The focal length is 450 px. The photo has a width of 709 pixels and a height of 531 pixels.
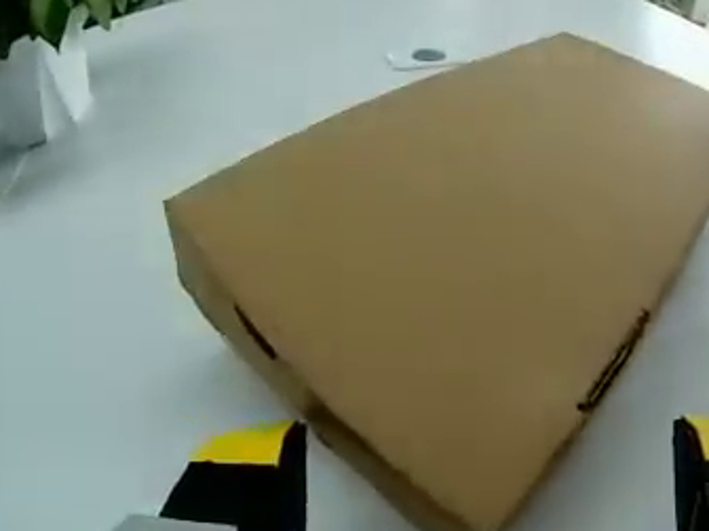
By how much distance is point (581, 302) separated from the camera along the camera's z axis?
115mm

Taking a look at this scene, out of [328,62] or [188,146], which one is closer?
[188,146]

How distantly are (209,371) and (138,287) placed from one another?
8.7 cm

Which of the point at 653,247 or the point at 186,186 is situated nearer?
the point at 653,247

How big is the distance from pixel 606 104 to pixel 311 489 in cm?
23.6

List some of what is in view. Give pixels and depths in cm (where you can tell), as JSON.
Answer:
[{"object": "shoe box", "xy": [456, 264], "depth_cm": 12.5}, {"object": "white round table", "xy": [11, 338]}]

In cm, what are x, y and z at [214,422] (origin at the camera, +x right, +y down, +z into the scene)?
(-7.2, 7.5, 20.1)

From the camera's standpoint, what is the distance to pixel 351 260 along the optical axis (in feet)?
0.422

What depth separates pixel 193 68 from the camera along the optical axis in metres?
0.500

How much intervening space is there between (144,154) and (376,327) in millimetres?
347

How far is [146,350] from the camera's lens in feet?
0.761

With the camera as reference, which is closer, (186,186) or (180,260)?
(180,260)

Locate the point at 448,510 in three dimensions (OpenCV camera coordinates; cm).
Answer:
(1.6, 5.3, 8.4)

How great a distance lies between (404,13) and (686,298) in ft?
1.856

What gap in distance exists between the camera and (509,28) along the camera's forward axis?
0.534 metres

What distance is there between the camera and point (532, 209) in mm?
138

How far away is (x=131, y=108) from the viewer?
1.459 feet

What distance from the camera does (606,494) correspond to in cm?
15.2
